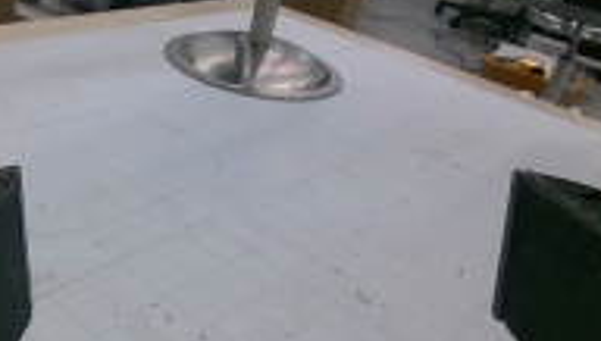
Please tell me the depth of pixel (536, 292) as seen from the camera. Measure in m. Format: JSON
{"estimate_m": 0.102}
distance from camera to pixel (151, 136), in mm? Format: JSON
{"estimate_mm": 408}
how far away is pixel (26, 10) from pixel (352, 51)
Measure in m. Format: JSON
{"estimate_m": 2.169}
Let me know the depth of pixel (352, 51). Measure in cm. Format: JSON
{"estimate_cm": 67.7}
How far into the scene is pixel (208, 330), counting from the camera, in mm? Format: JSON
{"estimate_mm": 266}
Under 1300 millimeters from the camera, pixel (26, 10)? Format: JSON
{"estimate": false}
